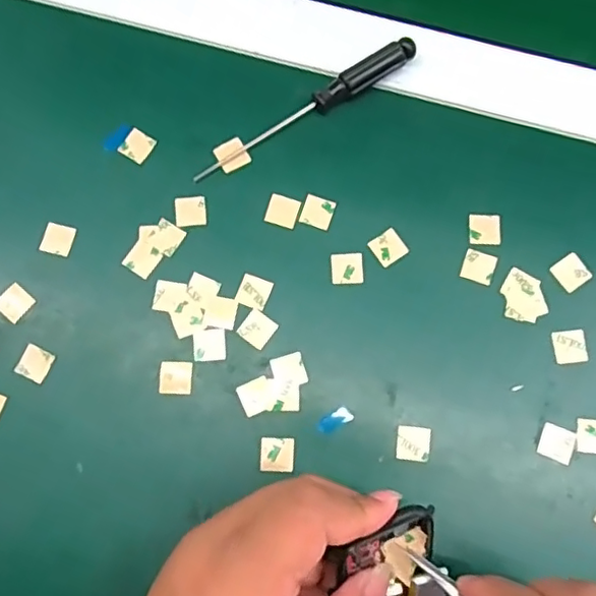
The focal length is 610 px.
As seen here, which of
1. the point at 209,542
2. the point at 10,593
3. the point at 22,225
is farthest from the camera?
the point at 22,225

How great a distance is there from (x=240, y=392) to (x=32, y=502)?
0.111 m

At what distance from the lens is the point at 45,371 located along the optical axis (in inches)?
11.66

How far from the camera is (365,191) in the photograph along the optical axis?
31.2 centimetres

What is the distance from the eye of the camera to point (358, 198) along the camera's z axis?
31.2 centimetres

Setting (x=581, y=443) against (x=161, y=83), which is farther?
(x=161, y=83)

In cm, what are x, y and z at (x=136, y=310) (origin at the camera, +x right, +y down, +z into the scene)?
(-8.0, 0.6, 30.2)

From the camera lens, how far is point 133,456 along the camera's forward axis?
0.288m

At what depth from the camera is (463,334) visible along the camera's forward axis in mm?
296

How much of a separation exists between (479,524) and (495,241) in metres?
0.136

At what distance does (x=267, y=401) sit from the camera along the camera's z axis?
0.955 ft

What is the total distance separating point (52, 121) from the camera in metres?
0.327

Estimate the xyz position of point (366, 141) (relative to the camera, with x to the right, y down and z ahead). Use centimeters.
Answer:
(3.6, -8.1, 31.6)

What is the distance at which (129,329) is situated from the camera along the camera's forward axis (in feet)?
0.984

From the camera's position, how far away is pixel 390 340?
0.972 ft

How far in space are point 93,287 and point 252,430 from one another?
0.108 meters

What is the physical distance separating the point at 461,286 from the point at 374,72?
11.9 centimetres

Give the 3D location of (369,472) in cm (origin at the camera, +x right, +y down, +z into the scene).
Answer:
(3.4, 8.2, 28.5)

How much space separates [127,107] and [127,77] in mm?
19

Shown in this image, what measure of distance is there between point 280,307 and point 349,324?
35 mm

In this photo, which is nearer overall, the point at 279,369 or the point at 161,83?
the point at 279,369

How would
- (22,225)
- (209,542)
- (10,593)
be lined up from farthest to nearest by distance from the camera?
(22,225) → (10,593) → (209,542)

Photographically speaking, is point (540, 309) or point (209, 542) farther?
point (540, 309)
